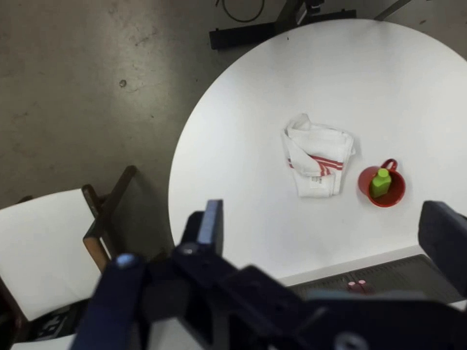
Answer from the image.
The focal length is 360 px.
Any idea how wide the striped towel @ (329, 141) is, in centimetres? 15.9 centimetres
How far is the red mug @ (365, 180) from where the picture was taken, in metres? 0.867 metres
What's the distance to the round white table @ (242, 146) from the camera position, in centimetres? 87.9 centimetres
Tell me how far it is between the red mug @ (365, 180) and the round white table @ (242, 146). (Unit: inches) 12.3 inches
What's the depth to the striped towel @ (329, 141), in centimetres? 84.4 centimetres
